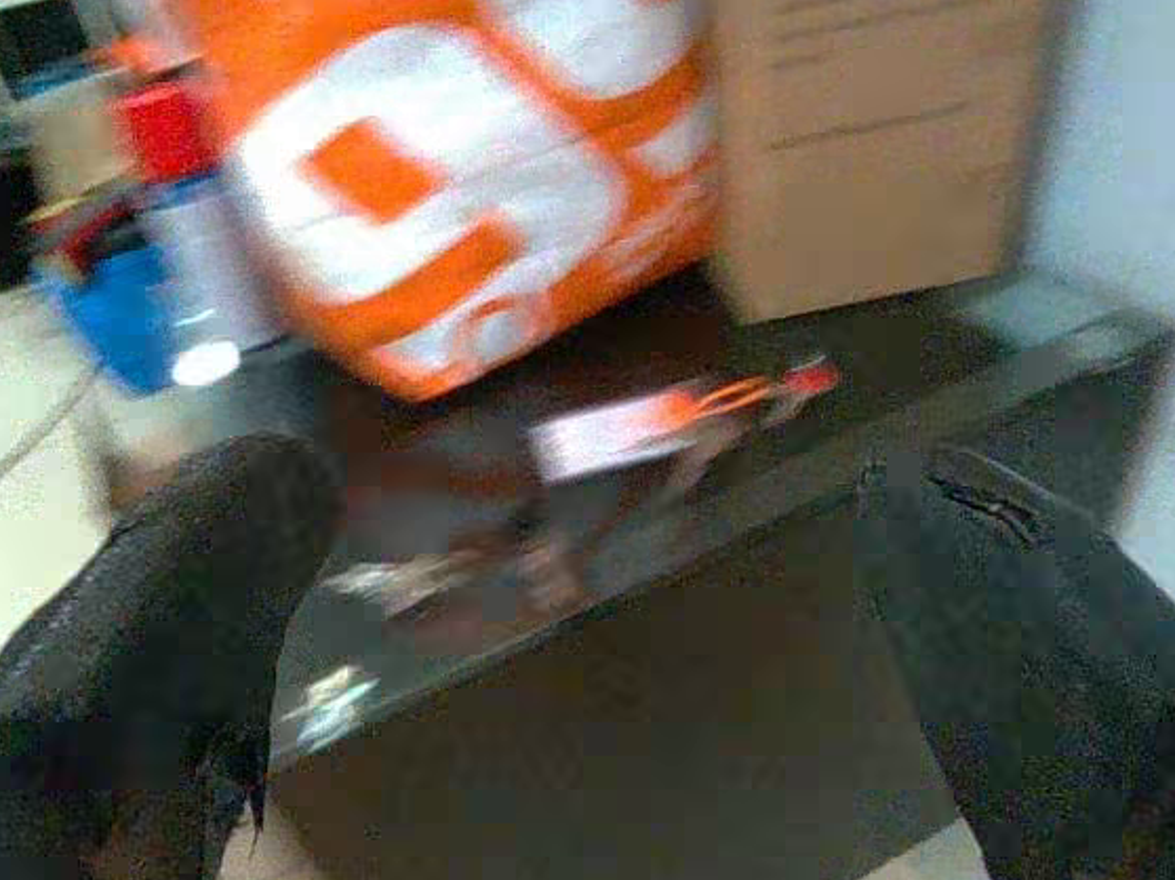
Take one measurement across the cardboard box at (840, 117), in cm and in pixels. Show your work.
True span ≈ 17.4 cm
Opposite edges: (725, 117), (1039, 117)
Apparent span = 1039 - 725 = 314 px
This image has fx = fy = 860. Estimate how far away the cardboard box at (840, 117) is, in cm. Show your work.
Distance = focal length · true span / apparent span = 860 · 17.4 / 314 = 47.7 cm
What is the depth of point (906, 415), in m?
0.454
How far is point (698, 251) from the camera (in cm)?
57.2
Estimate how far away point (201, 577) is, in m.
0.073
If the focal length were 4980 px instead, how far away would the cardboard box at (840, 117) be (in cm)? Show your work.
Distance = focal length · true span / apparent span = 4980 · 17.4 / 314 = 276.0 cm
